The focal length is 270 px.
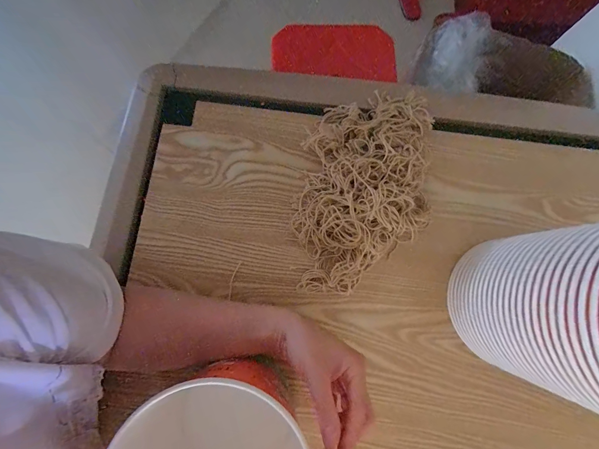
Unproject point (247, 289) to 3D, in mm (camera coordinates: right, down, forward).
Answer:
(-67, 85, 355)

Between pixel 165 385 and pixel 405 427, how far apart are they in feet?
0.936

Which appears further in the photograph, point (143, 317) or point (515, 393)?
point (515, 393)

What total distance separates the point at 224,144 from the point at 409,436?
0.444 m

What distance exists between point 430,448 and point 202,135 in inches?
19.55

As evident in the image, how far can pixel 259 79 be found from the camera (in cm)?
44.7

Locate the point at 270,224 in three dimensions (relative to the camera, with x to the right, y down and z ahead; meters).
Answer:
(-0.040, 0.000, 0.370)

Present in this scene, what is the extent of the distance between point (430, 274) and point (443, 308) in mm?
46

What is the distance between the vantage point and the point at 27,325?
189 millimetres

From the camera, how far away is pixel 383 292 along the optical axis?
35.7 cm

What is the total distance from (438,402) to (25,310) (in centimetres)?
42.3

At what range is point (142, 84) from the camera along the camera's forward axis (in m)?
0.340

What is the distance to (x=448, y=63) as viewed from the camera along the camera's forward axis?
66.7cm

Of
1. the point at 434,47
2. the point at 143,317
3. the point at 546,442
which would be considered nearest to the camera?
the point at 143,317

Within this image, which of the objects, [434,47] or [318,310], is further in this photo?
[434,47]

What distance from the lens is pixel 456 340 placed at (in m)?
0.346

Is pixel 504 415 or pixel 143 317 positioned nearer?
pixel 143 317

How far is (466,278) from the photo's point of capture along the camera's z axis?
34.3 centimetres

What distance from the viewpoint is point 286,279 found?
0.357 m

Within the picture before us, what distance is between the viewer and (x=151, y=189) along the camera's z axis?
0.372 meters

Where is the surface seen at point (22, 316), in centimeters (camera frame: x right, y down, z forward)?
(-18.8, 6.2, 18.4)

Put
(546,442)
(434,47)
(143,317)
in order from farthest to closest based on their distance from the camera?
(434,47) > (546,442) > (143,317)
